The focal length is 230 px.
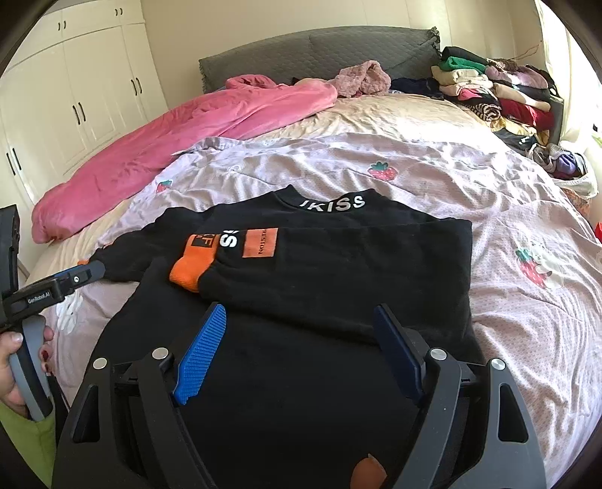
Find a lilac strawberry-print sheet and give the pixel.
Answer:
(527,301)

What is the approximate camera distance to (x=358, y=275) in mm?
229

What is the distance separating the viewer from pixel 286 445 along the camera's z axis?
0.401 ft

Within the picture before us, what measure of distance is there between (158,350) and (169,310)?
0.19 m

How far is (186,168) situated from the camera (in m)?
0.64

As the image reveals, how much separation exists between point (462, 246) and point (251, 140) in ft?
2.48

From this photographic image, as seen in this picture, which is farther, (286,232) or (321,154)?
(321,154)

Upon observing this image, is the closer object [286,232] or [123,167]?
[286,232]

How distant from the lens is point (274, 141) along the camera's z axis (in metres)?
0.60

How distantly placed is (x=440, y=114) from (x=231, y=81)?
1138 millimetres

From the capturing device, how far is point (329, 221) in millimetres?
298

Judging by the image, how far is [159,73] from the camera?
176.2cm

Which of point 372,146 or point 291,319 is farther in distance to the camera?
point 372,146

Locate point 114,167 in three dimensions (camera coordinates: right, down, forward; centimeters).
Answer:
(-78.6, -33.9, 70.3)

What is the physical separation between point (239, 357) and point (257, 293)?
0.07 m

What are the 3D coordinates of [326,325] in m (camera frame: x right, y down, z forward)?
(0.023, 0.067, 0.188)

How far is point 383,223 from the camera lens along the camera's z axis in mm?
275

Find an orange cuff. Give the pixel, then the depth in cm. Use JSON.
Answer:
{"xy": [190, 269], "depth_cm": 25.9}

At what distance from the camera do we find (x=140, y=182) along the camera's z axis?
2.179ft
